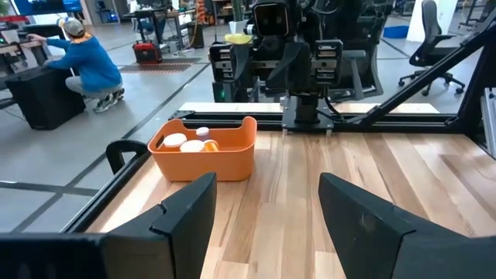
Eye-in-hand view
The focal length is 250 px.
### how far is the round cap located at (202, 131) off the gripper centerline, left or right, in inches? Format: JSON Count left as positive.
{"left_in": 4.4}

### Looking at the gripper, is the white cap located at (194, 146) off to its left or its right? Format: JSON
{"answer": "left"}

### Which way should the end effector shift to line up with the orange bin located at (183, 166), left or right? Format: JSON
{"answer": "left"}

